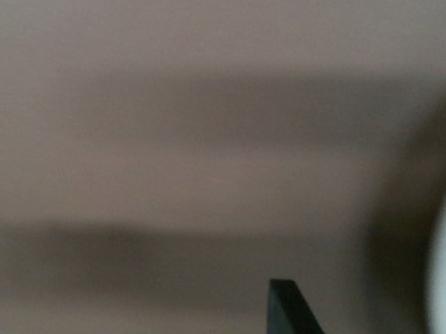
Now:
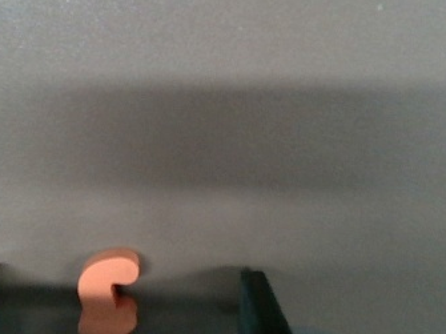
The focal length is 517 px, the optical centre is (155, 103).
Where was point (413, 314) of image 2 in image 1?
[16, 164]
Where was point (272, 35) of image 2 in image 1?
out of view
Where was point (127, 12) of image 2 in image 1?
out of view
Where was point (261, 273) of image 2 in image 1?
on the gripper
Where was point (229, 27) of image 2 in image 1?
out of view
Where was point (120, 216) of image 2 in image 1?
out of view
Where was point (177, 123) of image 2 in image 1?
out of view
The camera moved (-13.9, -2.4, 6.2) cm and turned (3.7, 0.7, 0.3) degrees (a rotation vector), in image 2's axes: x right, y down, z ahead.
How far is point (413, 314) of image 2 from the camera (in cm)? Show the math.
Same point in image 1: (16, 164)
Lens distortion: small
With the camera's turn undone = (16, 164) rotated by (-3.7, -0.7, -0.3) degrees = (8, 199)
Parallax in x = 8 − 413 = -405 px
Pixels from centre = 8 − 155 = -147 px
Depth = (focal length × move right − pixels from centre × move ahead) ÷ parallax = (517 × (-13.9) − (-147) × 6.2) ÷ (-405) = (-7186.3 − (-911.4)) ÷ (-405) = -6274.9 ÷ (-405) = 15.5 cm
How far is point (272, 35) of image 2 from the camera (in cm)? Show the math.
Same point in image 1: out of view, so can't triangulate
Depth by eye ≈ 14.4 cm
